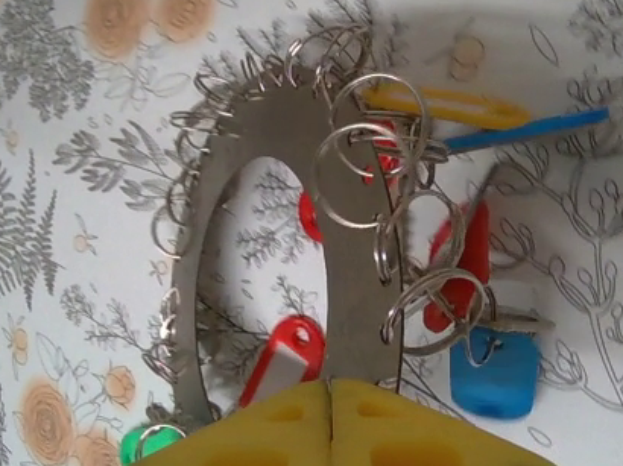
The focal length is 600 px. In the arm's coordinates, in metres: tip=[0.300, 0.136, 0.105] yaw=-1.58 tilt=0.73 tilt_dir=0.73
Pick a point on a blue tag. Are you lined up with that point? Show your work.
Blue tag: at (497, 389)
Spot straight below the gripper: (400, 371)
Error right in the picture ≈ 0.005 m
Error up in the picture ≈ -0.015 m
Picture right, in the arm's axes = (cos(yaw), sin(yaw)) = (cos(-1.58), sin(-1.58)) = (-0.009, -1.000)
Picture up, in the arm's axes = (-sin(yaw), cos(yaw)) = (1.000, -0.009)
Move = error right * picture right + error up * picture up = 0.005 * (-0.009, -1.000) + (-0.015) * (1.000, -0.009) = (-0.015, -0.005) m
New position = tip + move = (0.300, 0.136) + (-0.015, -0.005) = (0.285, 0.131) m
Distance to move = sqrt((-0.015)^2 + (-0.005)^2) = 0.016 m
Lined up (within 0.02 m)? 0.016 < 0.02, so yes
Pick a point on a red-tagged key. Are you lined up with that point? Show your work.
Red-tagged key: at (292, 357)
Spot straight below the gripper: (400, 371)
Error right in the picture ≈ -0.068 m
Error up in the picture ≈ -0.016 m, ignoring height (the point only appears above the landing spot because of the viewpoint)
Picture right, in the arm's axes = (cos(yaw), sin(yaw)) = (cos(-1.58), sin(-1.58)) = (-0.009, -1.000)
Picture up, in the arm's axes = (-sin(yaw), cos(yaw)) = (1.000, -0.009)
Move = error right * picture right + error up * picture up = -0.068 * (-0.009, -1.000) + (-0.016) * (1.000, -0.009) = (-0.015, 0.068) m
New position = tip + move = (0.300, 0.136) + (-0.015, 0.068) = (0.285, 0.204) m
Distance to move = sqrt((-0.015)^2 + 0.068^2) = 0.070 m
Lined up (within 0.02 m)? 0.070 >= 0.02, so no
